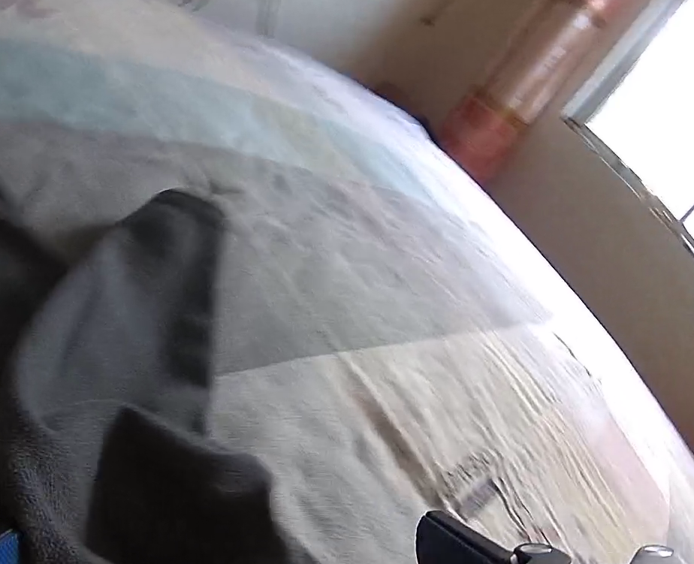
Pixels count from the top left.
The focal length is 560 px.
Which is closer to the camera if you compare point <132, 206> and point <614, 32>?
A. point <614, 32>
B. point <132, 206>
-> B. point <132, 206>
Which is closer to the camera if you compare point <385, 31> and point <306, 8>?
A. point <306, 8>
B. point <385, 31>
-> A. point <306, 8>
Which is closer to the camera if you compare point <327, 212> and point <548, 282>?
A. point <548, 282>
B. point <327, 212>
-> B. point <327, 212>
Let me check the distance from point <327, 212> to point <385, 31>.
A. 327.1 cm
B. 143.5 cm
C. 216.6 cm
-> C. 216.6 cm
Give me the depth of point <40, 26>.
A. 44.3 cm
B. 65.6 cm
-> B. 65.6 cm
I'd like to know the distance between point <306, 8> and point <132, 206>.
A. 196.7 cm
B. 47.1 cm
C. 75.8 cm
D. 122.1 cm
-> A. 196.7 cm
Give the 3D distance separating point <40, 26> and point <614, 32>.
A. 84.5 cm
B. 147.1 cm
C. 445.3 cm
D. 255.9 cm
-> D. 255.9 cm
